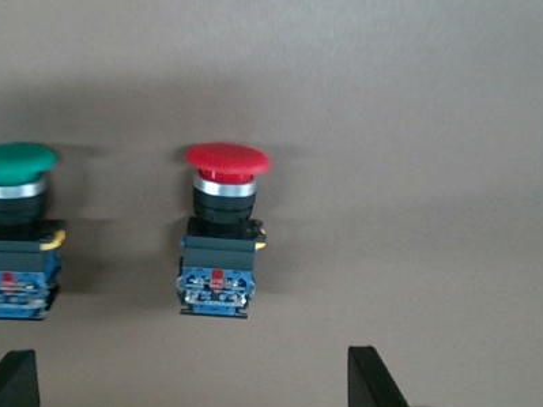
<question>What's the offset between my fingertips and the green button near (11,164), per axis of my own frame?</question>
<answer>85mm to the left, then 52mm up, then 77mm forward</answer>
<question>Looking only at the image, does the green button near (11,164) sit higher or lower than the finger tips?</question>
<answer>higher</answer>
